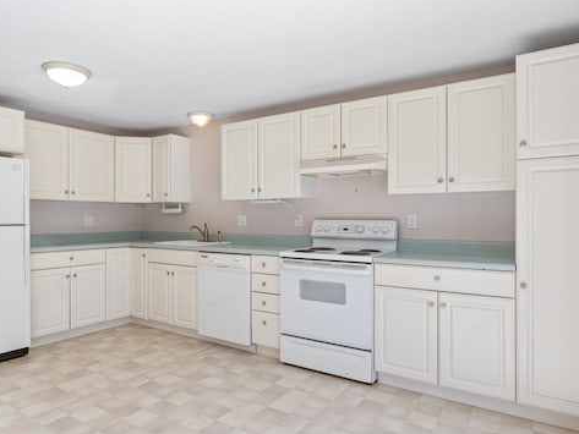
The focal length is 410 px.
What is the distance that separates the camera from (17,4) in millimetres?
1957

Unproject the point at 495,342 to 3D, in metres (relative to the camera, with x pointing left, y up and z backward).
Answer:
(-1.19, -0.73, -2.47)

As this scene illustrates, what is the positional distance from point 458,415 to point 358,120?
208cm

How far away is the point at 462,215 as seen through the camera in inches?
122

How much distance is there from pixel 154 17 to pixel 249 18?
50 centimetres

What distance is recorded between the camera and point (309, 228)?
150 inches

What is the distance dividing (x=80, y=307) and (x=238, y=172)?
6.44ft

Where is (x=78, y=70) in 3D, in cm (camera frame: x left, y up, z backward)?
(146, 102, -278)

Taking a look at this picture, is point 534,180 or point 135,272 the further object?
point 135,272

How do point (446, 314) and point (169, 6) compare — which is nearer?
point (169, 6)

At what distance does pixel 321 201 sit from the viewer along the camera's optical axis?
147 inches

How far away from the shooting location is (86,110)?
3.94m

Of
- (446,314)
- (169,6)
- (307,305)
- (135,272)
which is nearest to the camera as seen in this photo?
(169,6)

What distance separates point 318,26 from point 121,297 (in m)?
3.28

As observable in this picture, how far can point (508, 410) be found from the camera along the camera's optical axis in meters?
2.48

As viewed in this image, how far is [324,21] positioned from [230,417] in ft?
7.50

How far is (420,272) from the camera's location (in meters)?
2.69

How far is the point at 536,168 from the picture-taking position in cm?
237

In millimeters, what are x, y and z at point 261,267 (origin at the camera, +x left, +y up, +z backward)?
(238, -417, -3416)

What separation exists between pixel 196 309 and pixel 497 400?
245 centimetres

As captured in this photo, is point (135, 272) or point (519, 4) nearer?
point (519, 4)

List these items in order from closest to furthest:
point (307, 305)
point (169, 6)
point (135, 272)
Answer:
point (169, 6) → point (307, 305) → point (135, 272)

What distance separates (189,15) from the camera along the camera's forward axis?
214 cm
